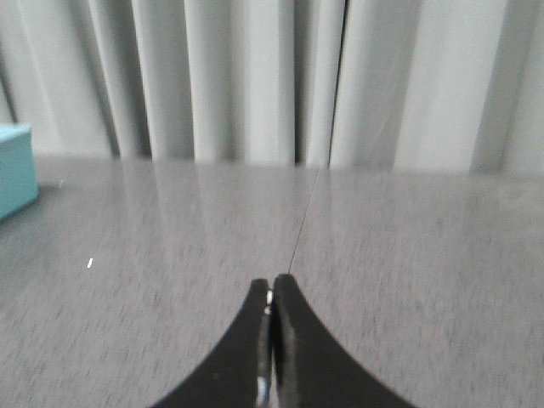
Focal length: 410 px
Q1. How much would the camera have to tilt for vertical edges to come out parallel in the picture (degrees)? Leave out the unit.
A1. 24

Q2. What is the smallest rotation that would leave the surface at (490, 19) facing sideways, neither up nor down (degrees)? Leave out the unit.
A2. 3

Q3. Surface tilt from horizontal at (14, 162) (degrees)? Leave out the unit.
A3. 78

